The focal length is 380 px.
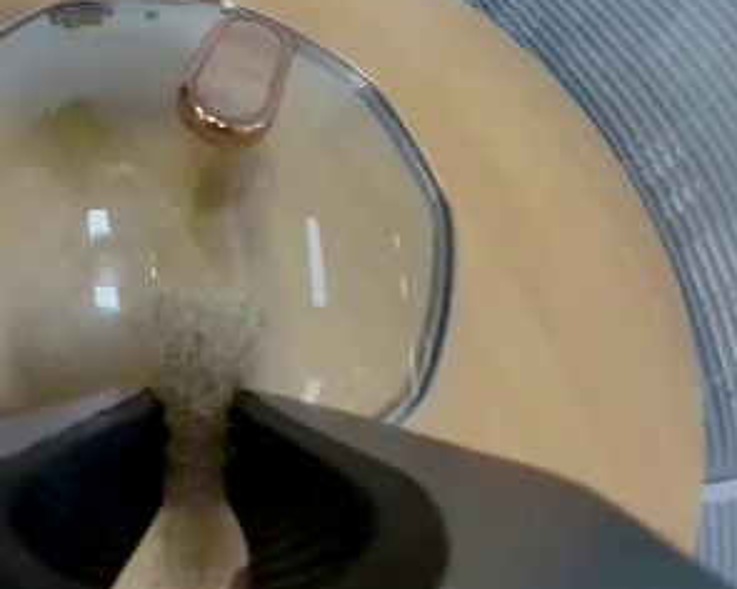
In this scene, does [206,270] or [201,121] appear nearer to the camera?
[201,121]

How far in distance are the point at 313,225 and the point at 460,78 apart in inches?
11.56

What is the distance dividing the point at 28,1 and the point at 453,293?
34.1cm

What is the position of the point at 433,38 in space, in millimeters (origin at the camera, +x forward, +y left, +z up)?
(395, -96, 282)

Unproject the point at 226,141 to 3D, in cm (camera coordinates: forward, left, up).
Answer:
(10.7, 4.3, 4.9)

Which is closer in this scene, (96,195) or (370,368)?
(96,195)

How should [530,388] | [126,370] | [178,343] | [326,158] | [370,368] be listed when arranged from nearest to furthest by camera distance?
1. [178,343]
2. [126,370]
3. [370,368]
4. [326,158]
5. [530,388]

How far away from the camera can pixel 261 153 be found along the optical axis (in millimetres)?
192

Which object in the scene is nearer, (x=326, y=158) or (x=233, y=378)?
(x=233, y=378)

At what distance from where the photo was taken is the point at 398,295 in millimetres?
214

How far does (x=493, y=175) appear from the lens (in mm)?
325

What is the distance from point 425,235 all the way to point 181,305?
0.561 feet

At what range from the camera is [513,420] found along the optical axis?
240 millimetres

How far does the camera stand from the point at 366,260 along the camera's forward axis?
0.209m

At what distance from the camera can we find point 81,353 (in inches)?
4.48

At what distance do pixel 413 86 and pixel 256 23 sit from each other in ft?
0.716

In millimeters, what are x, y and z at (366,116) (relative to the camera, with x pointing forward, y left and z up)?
(254, -5, 123)

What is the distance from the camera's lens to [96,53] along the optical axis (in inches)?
5.77

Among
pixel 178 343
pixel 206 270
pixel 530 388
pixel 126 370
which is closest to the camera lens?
pixel 178 343

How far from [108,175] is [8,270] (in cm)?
6.4

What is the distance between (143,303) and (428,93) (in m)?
0.303

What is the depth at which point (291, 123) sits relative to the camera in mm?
212

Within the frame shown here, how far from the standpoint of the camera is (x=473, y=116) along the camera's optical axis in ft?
1.163
